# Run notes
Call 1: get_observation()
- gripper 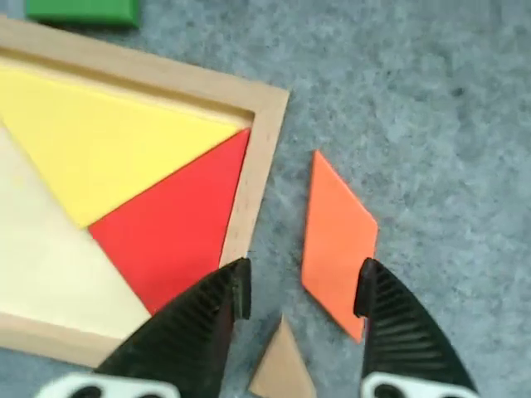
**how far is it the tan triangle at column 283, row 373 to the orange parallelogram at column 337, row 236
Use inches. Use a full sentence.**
The segment joining the tan triangle at column 283, row 373 and the orange parallelogram at column 337, row 236 has a length of 2.4 in.

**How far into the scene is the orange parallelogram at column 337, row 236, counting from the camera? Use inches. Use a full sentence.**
From the lens, the orange parallelogram at column 337, row 236 is about 5.2 in away.

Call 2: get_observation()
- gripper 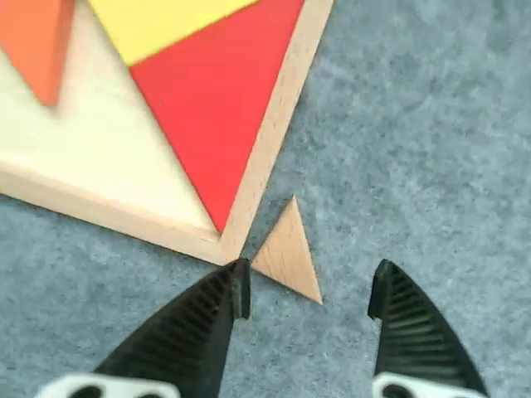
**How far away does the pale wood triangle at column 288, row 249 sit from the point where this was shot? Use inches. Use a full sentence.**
The estimated depth of the pale wood triangle at column 288, row 249 from the camera is 5.7 in.

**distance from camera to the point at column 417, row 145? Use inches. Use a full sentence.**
The photo places the point at column 417, row 145 at a depth of 5.6 in.

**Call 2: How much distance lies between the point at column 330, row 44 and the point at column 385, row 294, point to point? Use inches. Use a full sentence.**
The distance of the point at column 330, row 44 from the point at column 385, row 294 is about 3.4 in.

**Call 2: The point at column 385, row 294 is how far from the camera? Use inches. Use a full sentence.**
The z-distance from the camera to the point at column 385, row 294 is 4.1 in.

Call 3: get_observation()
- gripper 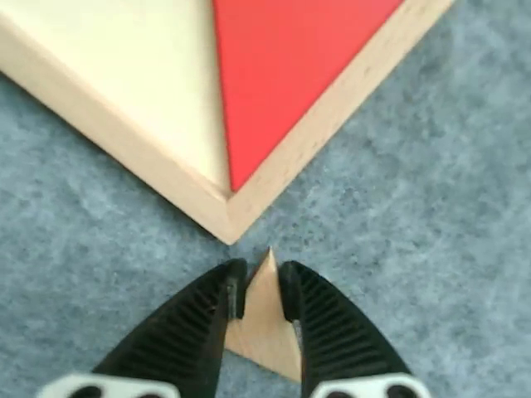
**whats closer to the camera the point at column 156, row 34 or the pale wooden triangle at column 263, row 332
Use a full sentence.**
Of the point at column 156, row 34 and the pale wooden triangle at column 263, row 332, nearest the camera position is the point at column 156, row 34.

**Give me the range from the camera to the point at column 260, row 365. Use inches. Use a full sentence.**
The point at column 260, row 365 lies at roughly 4.8 in from the camera.

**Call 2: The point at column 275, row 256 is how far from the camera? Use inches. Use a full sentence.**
The photo places the point at column 275, row 256 at a depth of 5.8 in.

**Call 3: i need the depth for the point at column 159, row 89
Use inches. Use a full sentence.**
The point at column 159, row 89 has a depth from the camera of 3.9 in.

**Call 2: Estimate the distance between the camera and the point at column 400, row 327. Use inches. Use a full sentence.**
The camera's distance to the point at column 400, row 327 comes out to 3.6 in.

